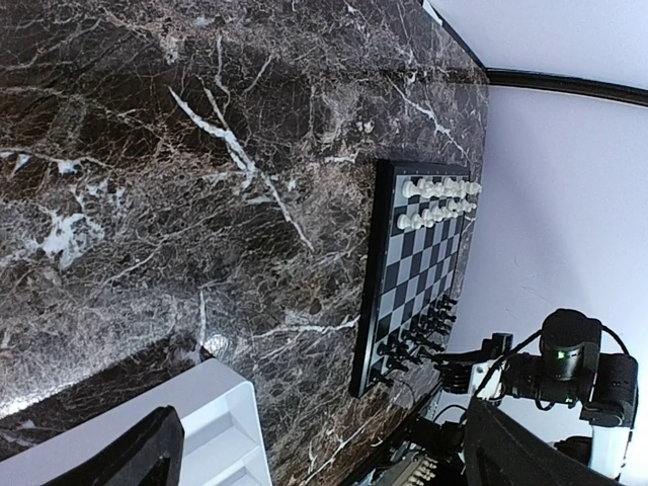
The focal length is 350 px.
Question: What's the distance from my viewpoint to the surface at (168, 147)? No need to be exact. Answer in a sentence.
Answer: I'd say 173 mm.

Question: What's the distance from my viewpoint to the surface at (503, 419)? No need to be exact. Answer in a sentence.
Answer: I'd say 73 mm.

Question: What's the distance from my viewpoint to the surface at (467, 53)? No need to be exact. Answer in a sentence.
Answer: I'd say 478 mm.

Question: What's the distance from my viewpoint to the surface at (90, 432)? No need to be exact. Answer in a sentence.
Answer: I'd say 154 mm.

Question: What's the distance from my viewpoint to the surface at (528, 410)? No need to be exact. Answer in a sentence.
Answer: I'd say 684 mm.

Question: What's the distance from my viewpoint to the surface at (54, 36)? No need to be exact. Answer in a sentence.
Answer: I'd say 108 mm.

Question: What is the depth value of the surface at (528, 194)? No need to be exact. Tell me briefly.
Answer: Approximately 652 mm.

